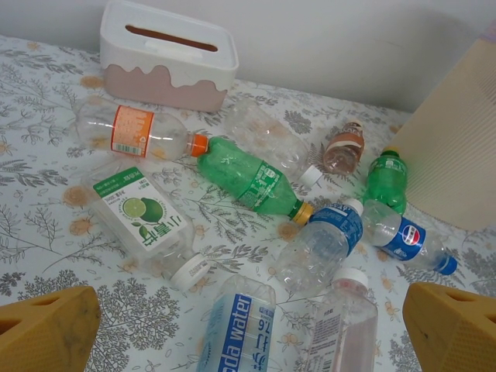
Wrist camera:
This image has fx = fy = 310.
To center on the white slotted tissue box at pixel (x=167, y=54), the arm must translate left.
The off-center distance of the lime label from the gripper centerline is four inches left.
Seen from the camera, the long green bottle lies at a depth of fifteen inches.
